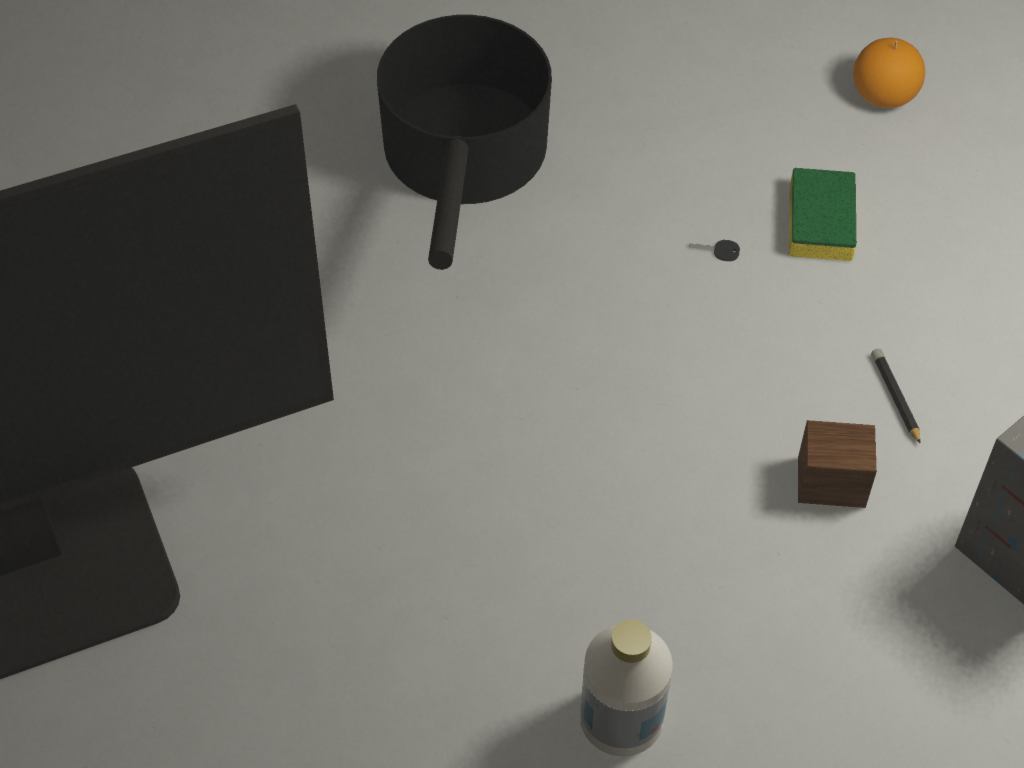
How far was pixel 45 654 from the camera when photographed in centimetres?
153.6

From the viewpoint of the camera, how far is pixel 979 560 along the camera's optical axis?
1598 millimetres

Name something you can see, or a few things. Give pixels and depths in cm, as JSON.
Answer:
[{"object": "block", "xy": [836, 464], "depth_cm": 159.4}, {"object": "key", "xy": [720, 249], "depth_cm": 180.7}]

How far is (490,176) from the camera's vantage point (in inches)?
71.39

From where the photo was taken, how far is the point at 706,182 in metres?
1.861

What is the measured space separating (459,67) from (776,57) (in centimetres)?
33.6

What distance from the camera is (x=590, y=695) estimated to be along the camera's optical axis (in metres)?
1.447

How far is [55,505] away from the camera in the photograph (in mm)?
1621

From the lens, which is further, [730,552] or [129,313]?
[730,552]

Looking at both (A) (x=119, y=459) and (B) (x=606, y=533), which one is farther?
(B) (x=606, y=533)

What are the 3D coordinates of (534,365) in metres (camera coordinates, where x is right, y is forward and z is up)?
(0.021, 1.727, 0.017)

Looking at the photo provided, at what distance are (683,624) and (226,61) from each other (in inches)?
31.36

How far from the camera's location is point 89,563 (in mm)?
1587

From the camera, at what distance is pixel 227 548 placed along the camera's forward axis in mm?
1609

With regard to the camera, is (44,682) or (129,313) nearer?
(129,313)

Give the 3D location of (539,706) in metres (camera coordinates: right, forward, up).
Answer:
(0.022, 1.524, -0.263)

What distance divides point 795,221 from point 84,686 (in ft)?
2.586

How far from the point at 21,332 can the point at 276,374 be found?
0.230 metres
